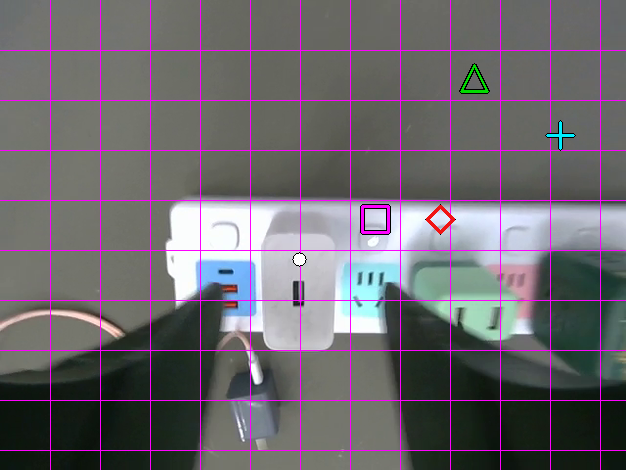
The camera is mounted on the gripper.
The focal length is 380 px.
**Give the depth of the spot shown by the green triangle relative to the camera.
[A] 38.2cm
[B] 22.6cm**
[B]

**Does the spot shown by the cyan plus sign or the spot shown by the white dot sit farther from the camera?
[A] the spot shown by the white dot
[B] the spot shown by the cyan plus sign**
[B]

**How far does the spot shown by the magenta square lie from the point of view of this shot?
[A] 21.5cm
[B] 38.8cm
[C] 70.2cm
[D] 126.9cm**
[A]

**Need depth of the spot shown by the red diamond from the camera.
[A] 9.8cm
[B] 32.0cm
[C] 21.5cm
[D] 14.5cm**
[C]

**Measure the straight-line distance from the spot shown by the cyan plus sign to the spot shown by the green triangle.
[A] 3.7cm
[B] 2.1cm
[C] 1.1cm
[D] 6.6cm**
[D]

